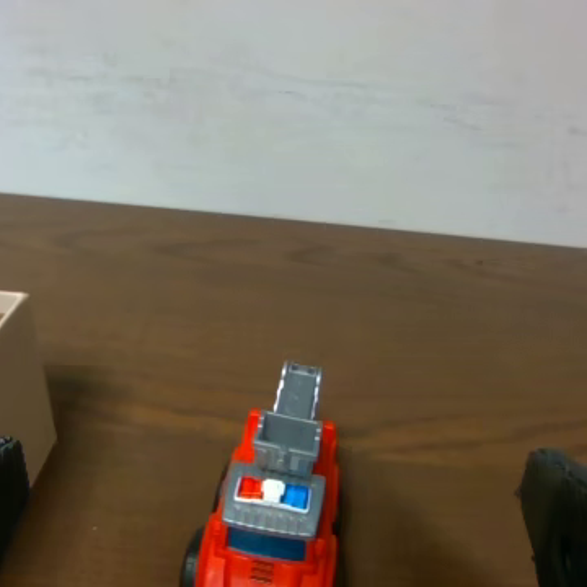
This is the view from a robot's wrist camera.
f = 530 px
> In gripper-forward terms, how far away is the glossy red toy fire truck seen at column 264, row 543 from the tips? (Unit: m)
0.078 metres
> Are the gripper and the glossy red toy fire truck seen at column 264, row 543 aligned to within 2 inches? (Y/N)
N
